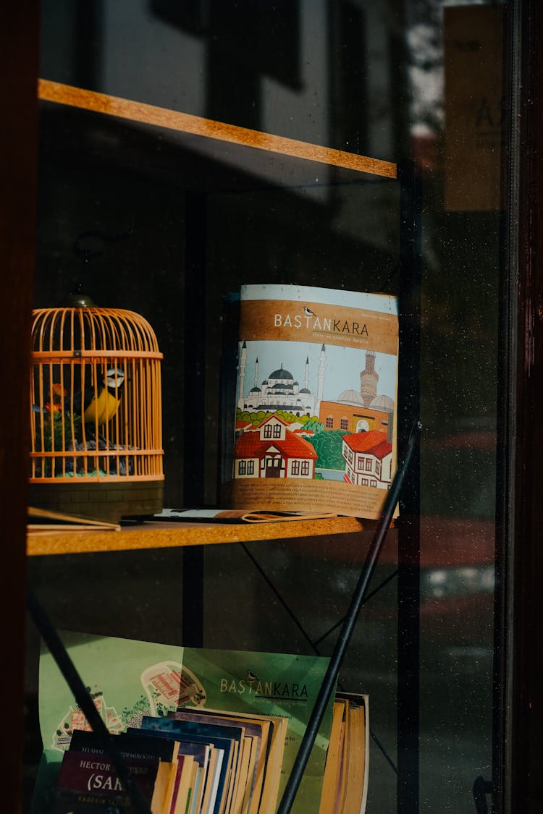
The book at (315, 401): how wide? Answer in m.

0.20 meters

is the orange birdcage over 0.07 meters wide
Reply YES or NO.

YES

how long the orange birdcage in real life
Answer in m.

0.25 meters

